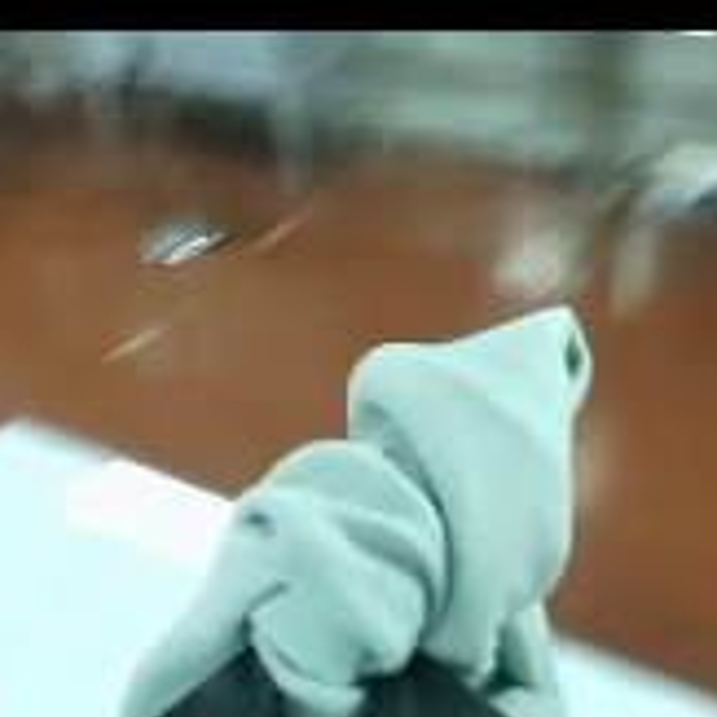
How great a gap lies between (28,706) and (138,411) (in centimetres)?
40.4

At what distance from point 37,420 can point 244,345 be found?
0.26 meters

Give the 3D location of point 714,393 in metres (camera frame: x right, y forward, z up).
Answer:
(0.368, 1.061, -0.037)

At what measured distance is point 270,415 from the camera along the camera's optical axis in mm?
1086

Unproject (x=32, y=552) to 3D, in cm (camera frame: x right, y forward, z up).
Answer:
(-30.4, 91.7, -18.0)

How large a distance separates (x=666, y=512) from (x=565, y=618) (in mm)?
164

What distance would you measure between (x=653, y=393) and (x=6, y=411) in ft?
2.33

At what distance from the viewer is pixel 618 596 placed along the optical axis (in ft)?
2.71

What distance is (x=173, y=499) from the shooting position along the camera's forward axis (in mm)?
961

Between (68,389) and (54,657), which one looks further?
(68,389)

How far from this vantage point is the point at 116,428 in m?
1.09

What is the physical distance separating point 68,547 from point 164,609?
0.440 ft

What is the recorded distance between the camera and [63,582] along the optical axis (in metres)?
0.88

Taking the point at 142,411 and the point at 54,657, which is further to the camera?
the point at 142,411

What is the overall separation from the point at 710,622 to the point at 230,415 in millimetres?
532

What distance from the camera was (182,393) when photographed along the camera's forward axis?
1.14 m

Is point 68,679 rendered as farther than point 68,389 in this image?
No

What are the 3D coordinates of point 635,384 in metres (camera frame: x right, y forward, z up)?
(0.292, 1.080, -0.029)

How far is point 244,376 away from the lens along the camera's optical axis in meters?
1.16

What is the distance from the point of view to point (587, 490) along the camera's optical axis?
3.106 feet

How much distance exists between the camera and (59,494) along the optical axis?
979mm
